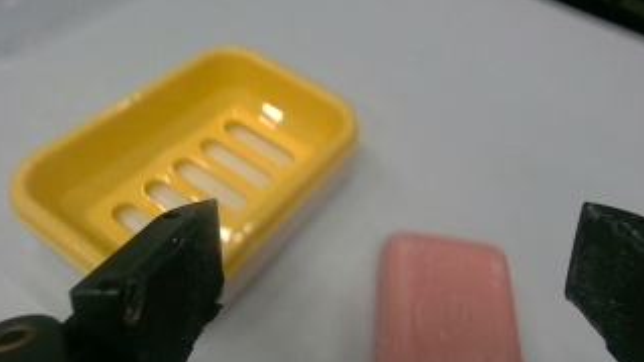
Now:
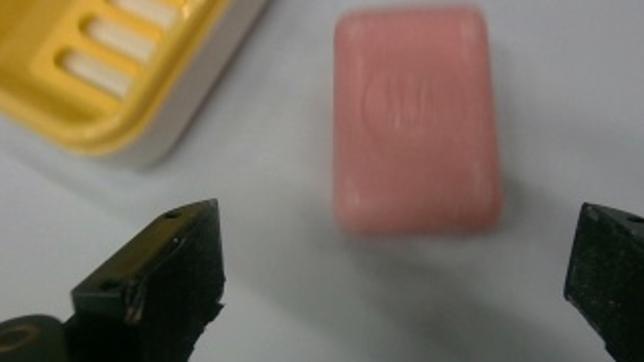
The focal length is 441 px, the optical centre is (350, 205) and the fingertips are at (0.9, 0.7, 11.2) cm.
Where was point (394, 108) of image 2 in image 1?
[440, 320]
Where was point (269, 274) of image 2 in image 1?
out of view
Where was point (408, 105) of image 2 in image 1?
[451, 319]
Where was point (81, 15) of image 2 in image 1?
[150, 178]
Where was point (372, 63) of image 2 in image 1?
[421, 278]
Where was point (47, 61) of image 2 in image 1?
[106, 212]
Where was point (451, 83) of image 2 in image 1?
[485, 308]
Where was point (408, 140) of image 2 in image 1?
[452, 351]
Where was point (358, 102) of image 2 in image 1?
[408, 309]
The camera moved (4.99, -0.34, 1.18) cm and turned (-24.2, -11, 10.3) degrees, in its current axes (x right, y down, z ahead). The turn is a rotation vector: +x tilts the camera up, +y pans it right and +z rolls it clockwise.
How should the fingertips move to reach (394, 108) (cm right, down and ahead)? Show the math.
Match in image 1: (440, 320)
Lens distortion: small
With the camera's turn undone = (440, 320) rotated by (24.2, 11, -10.3) degrees = (535, 105)
Disparity in x = 535 - 394 = 141 px
Pixels from centre = 535 - 350 = 185 px
Depth = (focal length · move right - pixels from centre · move ahead) / disparity = (441 · 4.99 - 185 · 1.18) / 141 = (2200.59 - 218.3) / 141 = 1982.29 / 141 = 14.1 cm
Right of the camera = (x - centre x) · depth / focal length = (394 - 350) · 14.1 / 441 = 1.4 cm
Down from the camera = (y - centre y) · depth / focal length = (108 - 205) · 14.1 / 441 = -3.1 cm
Offset = (right, down, depth) - fingertips = (1.4, -3.1, 14.1) - (0.9, 0.7, 11.2) = (0.5, -3.8, 2.9) cm
Between the fingers? no
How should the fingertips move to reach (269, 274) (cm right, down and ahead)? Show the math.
Match in image 1: out of view, so can't triangulate
Estimated depth ≈ 16.3 cm
Right of the camera = (x - centre x) · depth / focal length = (269 - 350) · 16.3 / 441 = -3.0 cm
Down from the camera = (y - centre y) · depth / focal length = (274 - 205) · 16.3 / 441 = 2.6 cm
Offset = (right, down, depth) - fingertips = (-3.0, 2.6, 16.3) - (0.9, 0.7, 11.2) = (-3.9, 1.9, 5.1) cm
Between the fingers? no
